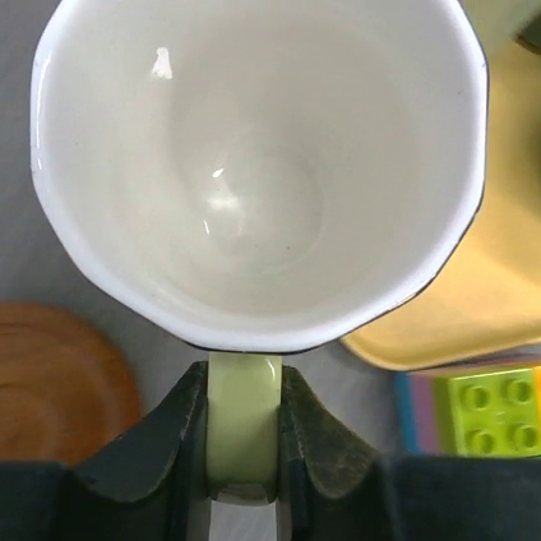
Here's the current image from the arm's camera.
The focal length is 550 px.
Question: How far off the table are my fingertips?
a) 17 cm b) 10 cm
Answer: b)

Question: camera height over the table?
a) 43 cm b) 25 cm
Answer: b)

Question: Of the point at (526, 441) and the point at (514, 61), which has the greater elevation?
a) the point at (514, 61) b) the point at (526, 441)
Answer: b)

